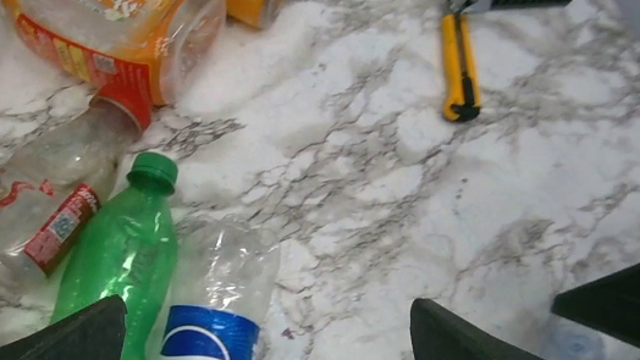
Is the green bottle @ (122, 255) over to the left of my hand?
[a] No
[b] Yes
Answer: [b]
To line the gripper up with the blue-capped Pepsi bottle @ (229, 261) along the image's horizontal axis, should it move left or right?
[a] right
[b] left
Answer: [b]
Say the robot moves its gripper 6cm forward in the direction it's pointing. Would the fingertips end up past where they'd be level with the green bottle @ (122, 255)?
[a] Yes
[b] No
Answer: [b]
